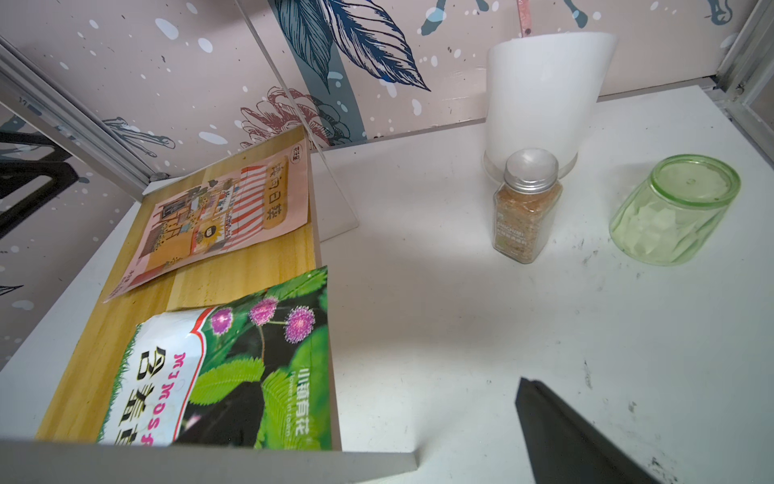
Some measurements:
> What is the forward (approach-axis) distance from the jaw tips to the spice jar @ (528, 194)?
Options: 34.7 cm | 16.7 cm
16.7 cm
> Which way and how far, horizontally and vertically, to line the fingers up with the spice jar @ (528, 194)?
Options: 12.0 cm to the left; 1.5 cm up | 12.0 cm to the right; 1.5 cm up
12.0 cm to the right; 1.5 cm up
